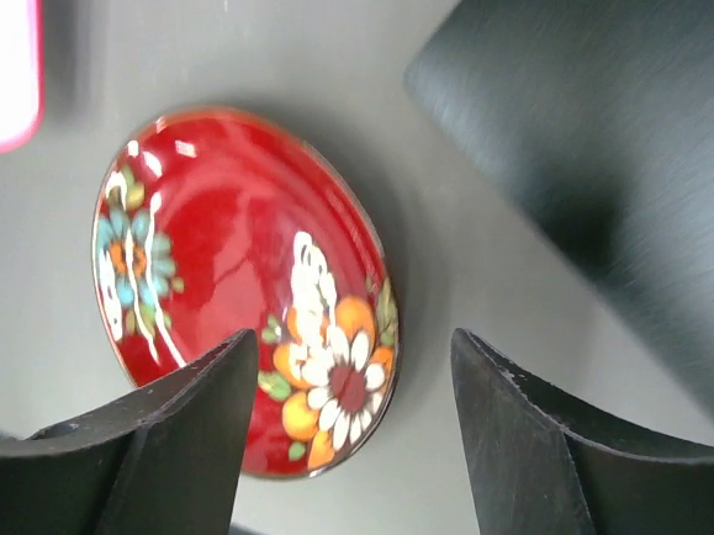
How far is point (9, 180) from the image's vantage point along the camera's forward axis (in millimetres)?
280

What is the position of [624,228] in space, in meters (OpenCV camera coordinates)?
(0.080, -0.012, 0.142)

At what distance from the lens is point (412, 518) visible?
205 millimetres

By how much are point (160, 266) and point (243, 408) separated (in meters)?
0.122

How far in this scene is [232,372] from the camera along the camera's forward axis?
0.117m

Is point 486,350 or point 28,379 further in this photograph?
point 28,379

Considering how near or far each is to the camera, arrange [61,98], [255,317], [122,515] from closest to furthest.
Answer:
[122,515]
[255,317]
[61,98]

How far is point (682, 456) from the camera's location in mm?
57

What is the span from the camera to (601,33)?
13.3 centimetres

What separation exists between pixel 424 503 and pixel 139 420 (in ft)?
0.511

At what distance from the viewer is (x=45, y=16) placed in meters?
0.236

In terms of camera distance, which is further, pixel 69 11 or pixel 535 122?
pixel 69 11

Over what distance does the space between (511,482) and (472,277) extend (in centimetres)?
8.8

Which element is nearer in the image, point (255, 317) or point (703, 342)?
point (703, 342)

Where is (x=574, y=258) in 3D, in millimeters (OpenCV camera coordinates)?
(69, -3, 151)

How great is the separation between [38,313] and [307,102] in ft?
0.754

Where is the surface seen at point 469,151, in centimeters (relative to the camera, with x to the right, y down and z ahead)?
(3.7, -3.8, 15.8)

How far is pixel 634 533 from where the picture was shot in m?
0.055

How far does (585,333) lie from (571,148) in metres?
0.060

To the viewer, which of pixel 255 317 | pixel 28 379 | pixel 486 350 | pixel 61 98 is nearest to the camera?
pixel 486 350

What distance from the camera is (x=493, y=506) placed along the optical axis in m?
0.102

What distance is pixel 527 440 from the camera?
82 millimetres

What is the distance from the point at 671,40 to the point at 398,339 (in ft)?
0.385
